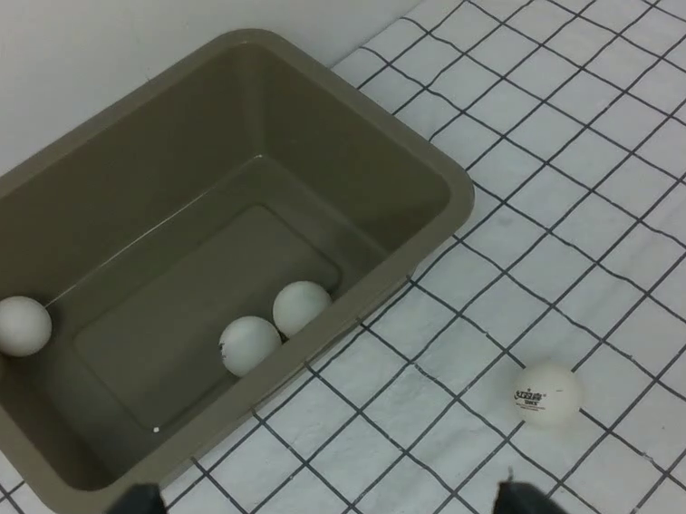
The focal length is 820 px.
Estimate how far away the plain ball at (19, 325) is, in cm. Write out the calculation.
Physical size ≈ 4.0 cm
Edge pixels: (19, 296), (19, 356)
Size in the image = 356 − 296 = 60 px
Distance from the camera = focal length × physical size ÷ size in the image = 820 × 4.0 ÷ 60 = 54.7 cm
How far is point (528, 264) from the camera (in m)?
0.565
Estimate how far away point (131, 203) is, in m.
0.581
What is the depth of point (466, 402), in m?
0.515
